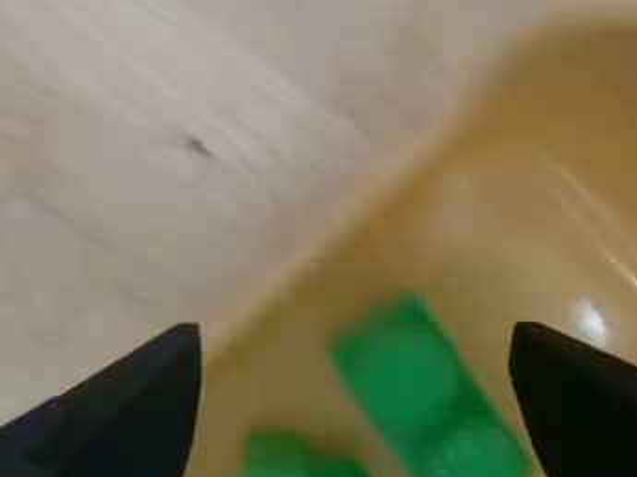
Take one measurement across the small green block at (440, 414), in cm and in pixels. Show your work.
Actual size ≈ 2.8 cm
Opposite edges: (393, 448), (479, 388)
Size in pixels = sqrt((479 - 393)^2 + (448 - 388)^2) = 105 px
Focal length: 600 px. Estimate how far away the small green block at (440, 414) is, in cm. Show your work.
Depth = focal length * actual size / size in pixels = 600 * 2.8 / 105 = 16.0 cm
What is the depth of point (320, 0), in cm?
18.5
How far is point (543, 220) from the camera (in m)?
0.179
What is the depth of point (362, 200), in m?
0.185
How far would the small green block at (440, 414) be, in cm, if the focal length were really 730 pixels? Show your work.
Depth = focal length * actual size / size in pixels = 730 * 2.8 / 105 = 19.5 cm
